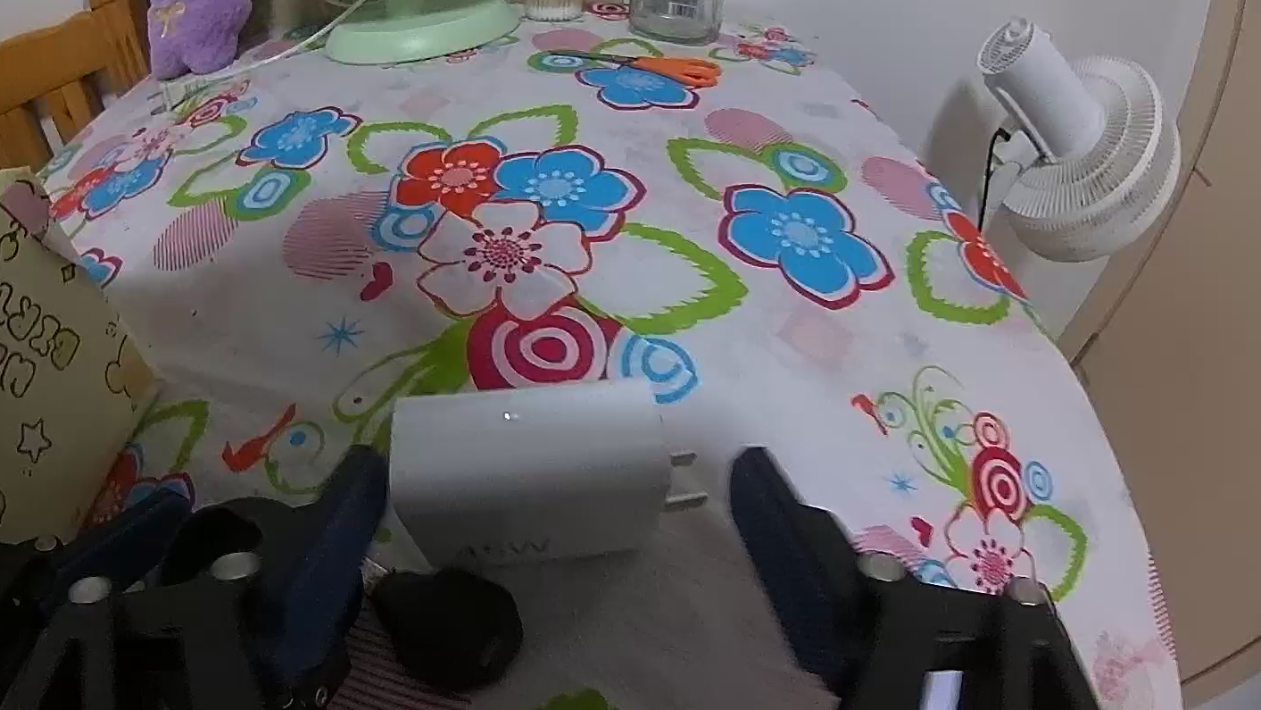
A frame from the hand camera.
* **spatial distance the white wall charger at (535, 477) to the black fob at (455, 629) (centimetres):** 4.8
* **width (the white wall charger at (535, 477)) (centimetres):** 5.6
